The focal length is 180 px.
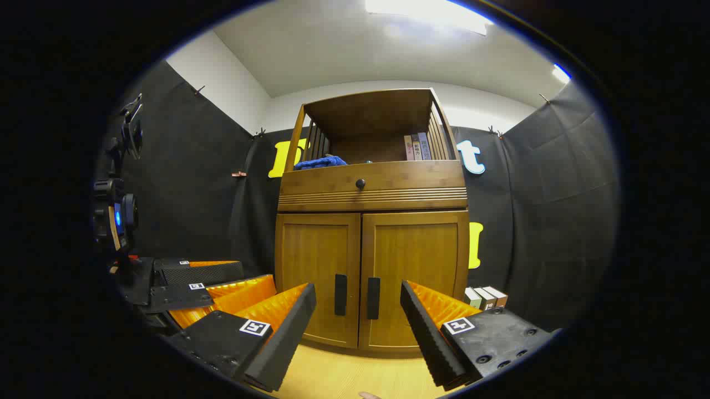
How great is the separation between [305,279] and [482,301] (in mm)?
603

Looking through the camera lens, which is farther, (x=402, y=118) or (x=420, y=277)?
(x=402, y=118)

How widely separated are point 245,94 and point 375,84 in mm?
1537

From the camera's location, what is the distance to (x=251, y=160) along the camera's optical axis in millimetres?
1094

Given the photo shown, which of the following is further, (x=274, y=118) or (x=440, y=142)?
(x=274, y=118)

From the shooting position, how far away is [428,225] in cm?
41.3

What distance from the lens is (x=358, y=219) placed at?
467 mm

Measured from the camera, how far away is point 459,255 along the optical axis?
374mm

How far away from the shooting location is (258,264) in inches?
37.18

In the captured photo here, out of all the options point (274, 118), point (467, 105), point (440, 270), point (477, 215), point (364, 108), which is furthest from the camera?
point (274, 118)

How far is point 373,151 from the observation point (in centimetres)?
93.8

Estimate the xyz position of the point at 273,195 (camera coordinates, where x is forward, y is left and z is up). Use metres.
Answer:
(1.023, 0.518, 0.059)

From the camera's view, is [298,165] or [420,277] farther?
[298,165]

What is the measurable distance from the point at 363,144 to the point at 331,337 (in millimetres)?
1039

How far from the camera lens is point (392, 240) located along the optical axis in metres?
0.43

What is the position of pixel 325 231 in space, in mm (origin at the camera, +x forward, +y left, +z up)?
(482, 84, -87)

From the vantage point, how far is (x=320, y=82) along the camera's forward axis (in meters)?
1.85

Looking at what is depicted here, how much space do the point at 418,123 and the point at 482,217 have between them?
72.4cm

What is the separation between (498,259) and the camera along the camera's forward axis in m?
0.80

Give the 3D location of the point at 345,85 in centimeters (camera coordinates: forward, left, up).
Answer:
(181.4, 13.4, 174.0)

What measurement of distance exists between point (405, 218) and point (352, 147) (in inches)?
27.59

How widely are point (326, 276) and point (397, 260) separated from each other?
0.670 feet

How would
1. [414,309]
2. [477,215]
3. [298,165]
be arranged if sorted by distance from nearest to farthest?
[414,309]
[298,165]
[477,215]
